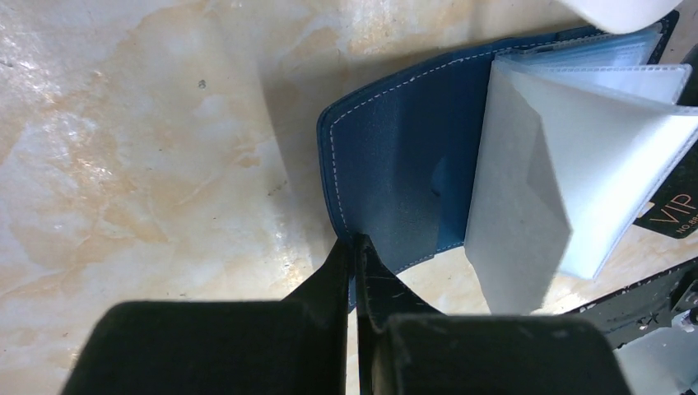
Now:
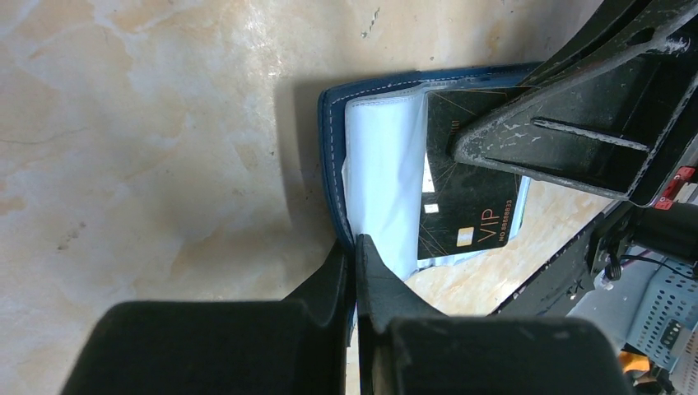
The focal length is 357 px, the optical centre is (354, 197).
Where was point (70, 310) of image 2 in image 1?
[258, 236]
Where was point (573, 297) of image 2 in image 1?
[643, 328]
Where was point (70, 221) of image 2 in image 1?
[276, 178]
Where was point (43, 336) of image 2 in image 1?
[239, 249]
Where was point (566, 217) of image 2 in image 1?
[663, 250]
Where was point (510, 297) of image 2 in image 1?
[576, 310]
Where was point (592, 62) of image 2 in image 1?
out of view
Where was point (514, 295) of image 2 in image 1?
[580, 309]
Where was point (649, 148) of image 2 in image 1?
out of view
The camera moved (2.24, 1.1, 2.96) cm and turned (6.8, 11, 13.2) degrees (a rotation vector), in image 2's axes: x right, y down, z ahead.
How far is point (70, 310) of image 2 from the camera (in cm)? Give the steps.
In image 1: (258, 236)
Lens distortion: small
Without the rotation = (258, 236) rotated by (-6.8, -11, -13.2) degrees = (195, 315)
Disparity in x = 195 − 70 = 125 px
Pixels from centre = 195 − 354 = -159 px
Depth = (focal length × move right − pixels from centre × move ahead) ÷ disparity = (357 × 2.24 − (-159) × 2.96) ÷ 125 = (799.68 − (-470.64)) ÷ 125 = 1270.32 ÷ 125 = 10.2 cm
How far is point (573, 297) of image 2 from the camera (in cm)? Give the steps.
In image 1: (643, 328)
Lens distortion: small
Without the rotation = (643, 328) rotated by (-6.8, -11, -13.2) degrees = (576, 300)
Disparity in x = 576 − 573 = 3 px, too small to triangulate
Depth by eye ≈ 38.1 cm
